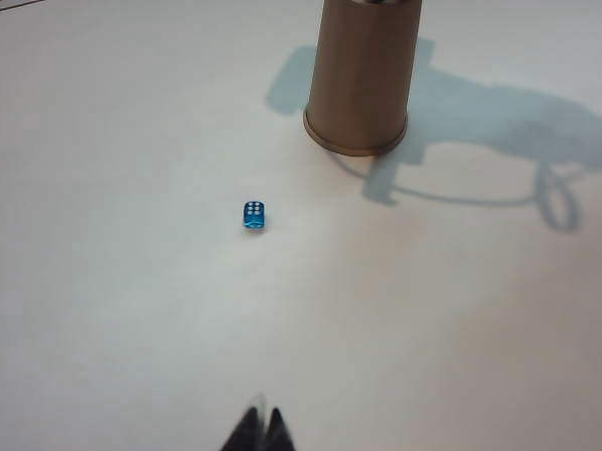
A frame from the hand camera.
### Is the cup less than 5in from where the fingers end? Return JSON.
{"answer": false}

